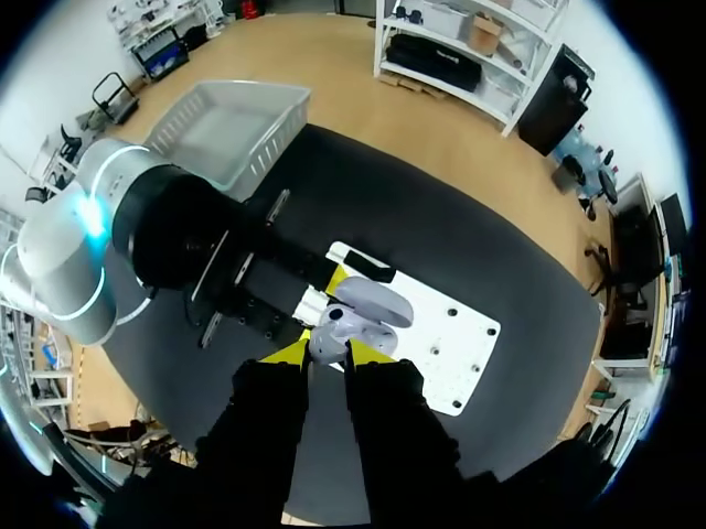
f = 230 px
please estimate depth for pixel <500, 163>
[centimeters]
In camera coordinates, pixel <500, 163> has a depth of 124.7 cm.
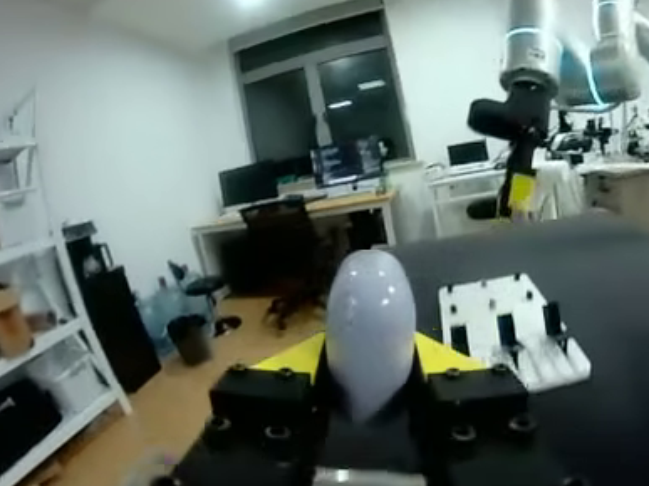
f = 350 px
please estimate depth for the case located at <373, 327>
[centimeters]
In camera coordinates, the case located at <373, 327> has a depth of 9.4 cm.
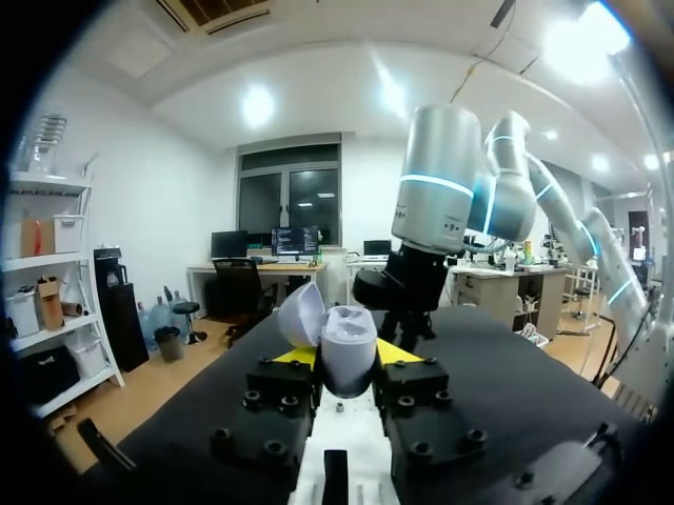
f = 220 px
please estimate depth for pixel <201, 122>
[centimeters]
In camera coordinates, pixel <201, 122> has a depth of 191.4 cm.
